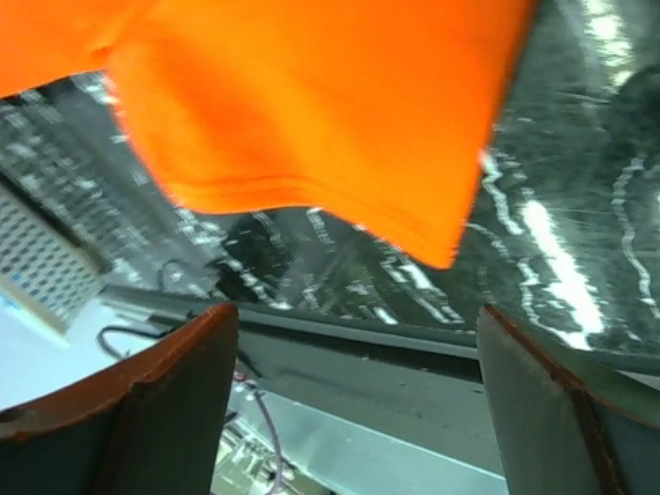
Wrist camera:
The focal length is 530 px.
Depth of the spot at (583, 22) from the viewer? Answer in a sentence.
It's roughly 10.9cm from the lens.
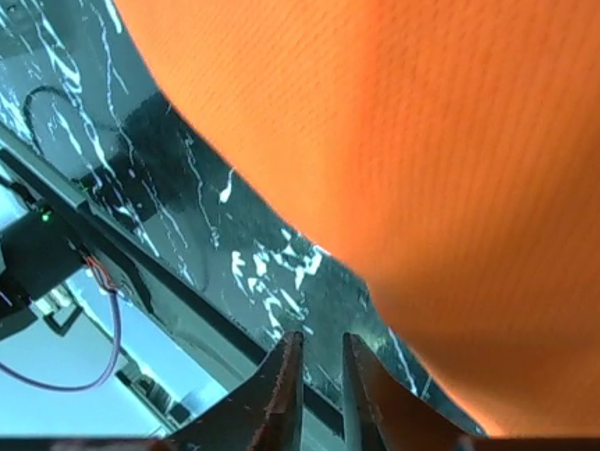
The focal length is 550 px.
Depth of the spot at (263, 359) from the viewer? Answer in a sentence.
It's roughly 12.0cm from the lens.
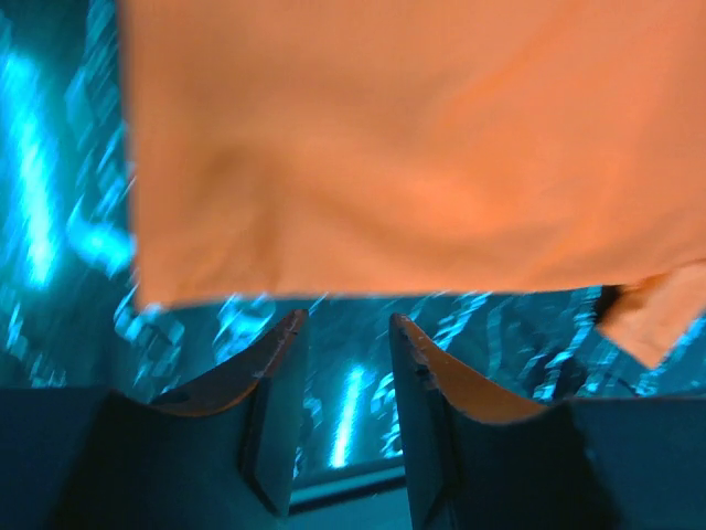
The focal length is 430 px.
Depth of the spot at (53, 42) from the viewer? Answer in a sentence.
It's roughly 15.2cm from the lens.
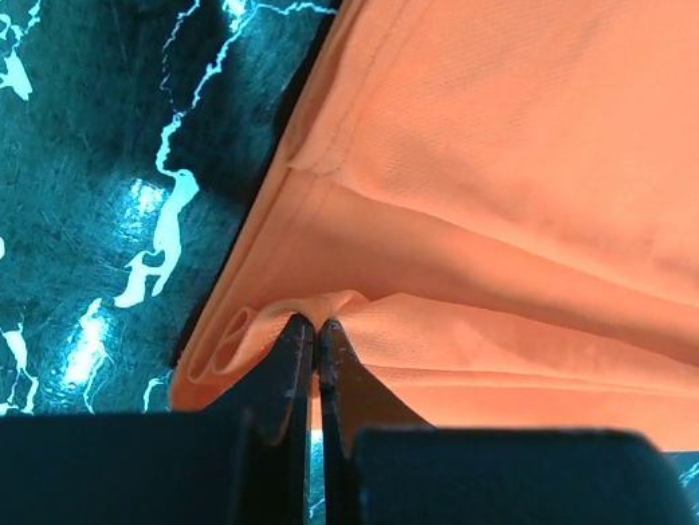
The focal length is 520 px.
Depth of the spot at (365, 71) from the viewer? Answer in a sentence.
It's roughly 13.3cm from the lens.
